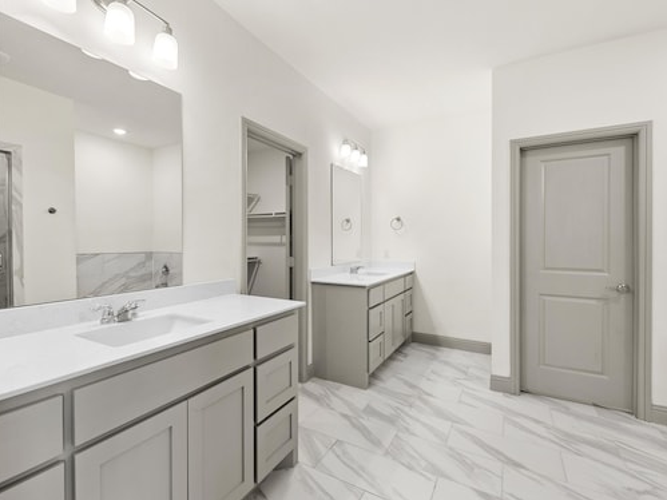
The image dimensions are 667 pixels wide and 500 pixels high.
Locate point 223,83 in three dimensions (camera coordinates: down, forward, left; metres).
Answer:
(-1.04, 2.04, 0.69)

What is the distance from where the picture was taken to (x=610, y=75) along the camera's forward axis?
2.46 meters

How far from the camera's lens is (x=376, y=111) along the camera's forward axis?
12.2 feet

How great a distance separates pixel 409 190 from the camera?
4.07m

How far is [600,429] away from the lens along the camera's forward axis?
232cm

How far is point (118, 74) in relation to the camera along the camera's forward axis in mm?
1489

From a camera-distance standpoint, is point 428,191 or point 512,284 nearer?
point 512,284

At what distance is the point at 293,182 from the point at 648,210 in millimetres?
2556

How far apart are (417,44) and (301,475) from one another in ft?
9.49

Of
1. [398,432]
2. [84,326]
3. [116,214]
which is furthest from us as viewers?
[398,432]

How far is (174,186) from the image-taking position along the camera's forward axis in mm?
1753

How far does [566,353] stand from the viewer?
273 cm

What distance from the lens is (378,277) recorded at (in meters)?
3.39

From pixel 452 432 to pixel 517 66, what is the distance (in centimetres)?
277

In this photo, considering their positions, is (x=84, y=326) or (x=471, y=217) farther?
(x=471, y=217)

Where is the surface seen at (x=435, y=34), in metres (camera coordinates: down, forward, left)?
(-1.51, 2.35, -0.70)

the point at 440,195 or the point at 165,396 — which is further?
the point at 440,195

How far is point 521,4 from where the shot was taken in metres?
2.07

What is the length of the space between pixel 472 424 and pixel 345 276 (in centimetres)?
160

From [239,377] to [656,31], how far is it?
133 inches

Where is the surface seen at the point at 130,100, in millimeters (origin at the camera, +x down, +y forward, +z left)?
(-719, 1547, 982)

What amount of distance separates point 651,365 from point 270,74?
3.36 m

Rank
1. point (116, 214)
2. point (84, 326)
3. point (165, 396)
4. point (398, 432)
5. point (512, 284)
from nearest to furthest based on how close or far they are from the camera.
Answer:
point (165, 396) < point (84, 326) < point (116, 214) < point (398, 432) < point (512, 284)
